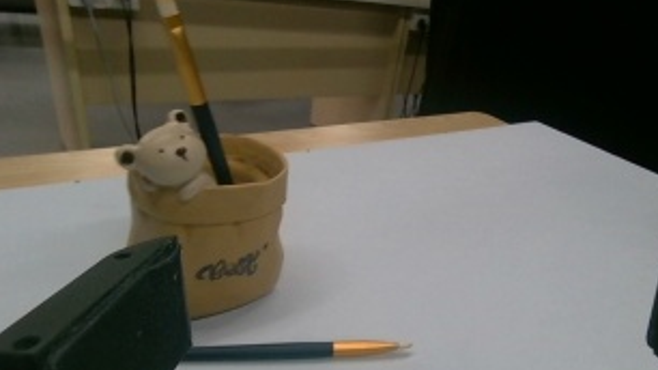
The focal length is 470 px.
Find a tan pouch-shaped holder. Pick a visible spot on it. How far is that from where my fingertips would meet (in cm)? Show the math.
Where the fingertips would meet: at (410, 255), depth ~ 11.2 cm
Tan pouch-shaped holder: at (226, 222), depth ~ 22.0 cm
Forward = object depth - fingertip depth = 22.0 - 11.2 = 10.8 cm
Right of the fingertips ~ -7.7 cm
Down from the fingertips ~ -1.4 cm
Distance = sqrt(forward**2 + right**2 + down**2) = sqrt(10.8**2 + (-7.7)**2 + (-1.4)**2) = 13.3 cm
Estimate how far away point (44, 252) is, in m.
0.272
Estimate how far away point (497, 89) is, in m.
1.407
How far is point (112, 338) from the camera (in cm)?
6.7
